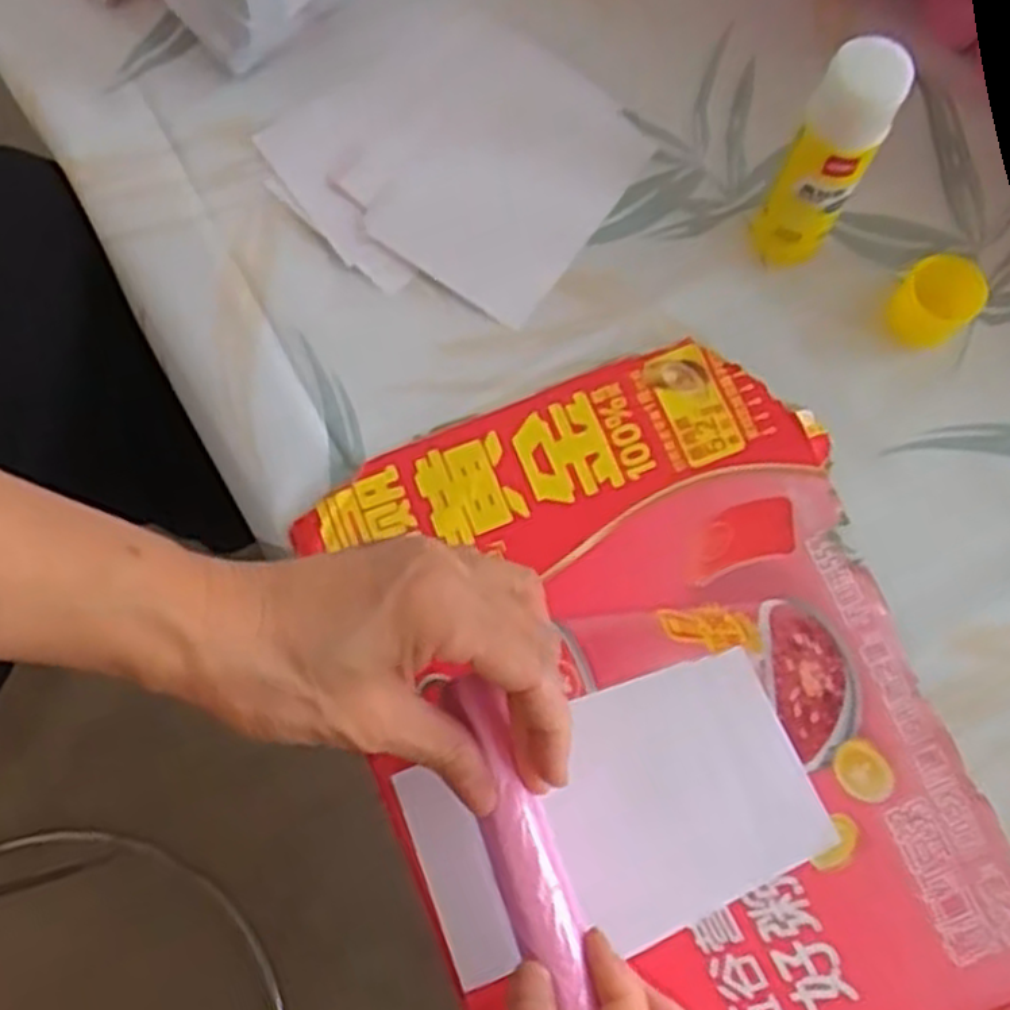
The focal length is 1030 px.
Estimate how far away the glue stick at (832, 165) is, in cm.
38.9
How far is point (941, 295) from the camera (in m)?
0.404
